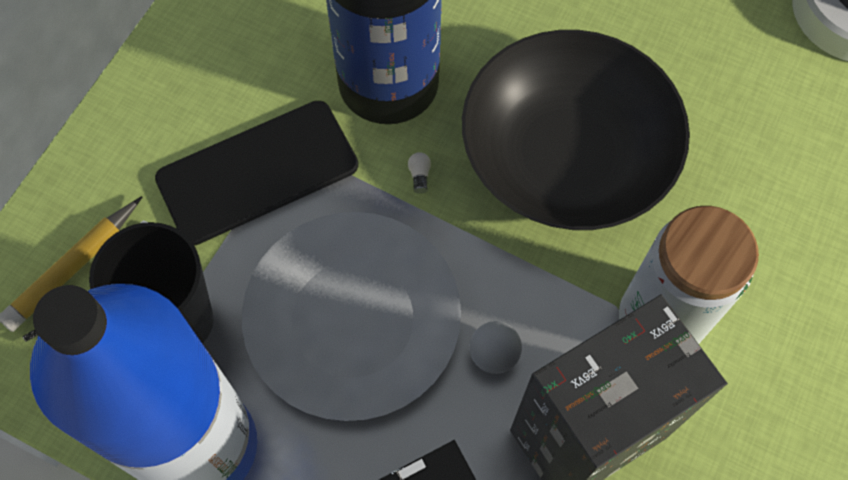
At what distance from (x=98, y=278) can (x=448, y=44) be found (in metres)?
0.372

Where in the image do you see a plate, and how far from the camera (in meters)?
(351,316), 0.799 meters

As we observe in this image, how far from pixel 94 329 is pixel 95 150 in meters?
0.418

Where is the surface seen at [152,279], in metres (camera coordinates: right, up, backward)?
(-0.208, -0.030, -0.778)

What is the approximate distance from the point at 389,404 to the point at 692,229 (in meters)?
0.256

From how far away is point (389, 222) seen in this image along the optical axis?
813 millimetres

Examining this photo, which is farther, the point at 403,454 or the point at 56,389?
the point at 403,454

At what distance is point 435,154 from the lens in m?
0.859

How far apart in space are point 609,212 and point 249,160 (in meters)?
0.299

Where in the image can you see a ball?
(495,347)

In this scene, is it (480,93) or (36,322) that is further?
(480,93)

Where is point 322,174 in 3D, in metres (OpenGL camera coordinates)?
(-0.084, 0.054, -0.842)

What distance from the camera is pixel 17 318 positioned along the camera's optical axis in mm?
788

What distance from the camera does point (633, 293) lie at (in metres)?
0.744

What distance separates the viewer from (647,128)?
84.9 cm

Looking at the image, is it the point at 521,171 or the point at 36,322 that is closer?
the point at 36,322

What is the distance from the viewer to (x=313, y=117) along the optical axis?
2.828 ft

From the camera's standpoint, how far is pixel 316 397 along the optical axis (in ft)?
2.505

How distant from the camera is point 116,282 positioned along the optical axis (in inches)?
29.04
